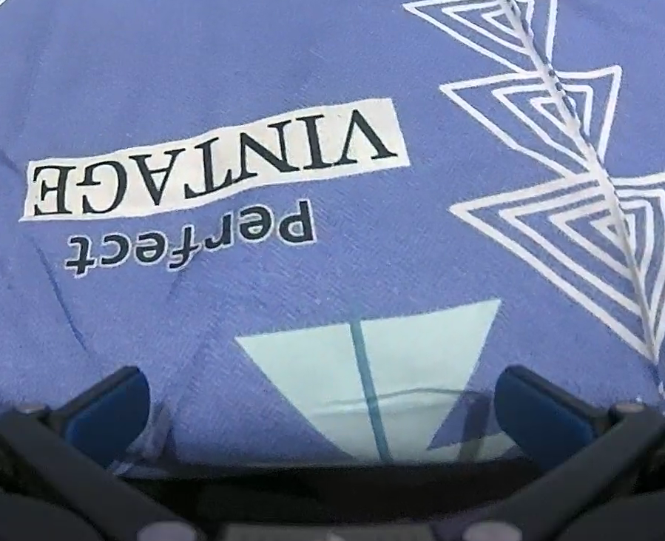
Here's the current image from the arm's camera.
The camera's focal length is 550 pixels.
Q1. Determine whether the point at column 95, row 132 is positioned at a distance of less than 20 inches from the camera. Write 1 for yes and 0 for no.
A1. 1

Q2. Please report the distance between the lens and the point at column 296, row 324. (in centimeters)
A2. It's about 18.5 centimeters away.

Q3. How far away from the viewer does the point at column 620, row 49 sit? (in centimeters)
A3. Looks like 22.0 centimeters.

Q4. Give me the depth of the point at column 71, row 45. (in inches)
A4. Around 10.2 inches.

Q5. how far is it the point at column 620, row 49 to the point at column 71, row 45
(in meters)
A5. Just about 0.284 meters.

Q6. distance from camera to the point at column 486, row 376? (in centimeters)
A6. It's 17.3 centimeters away.

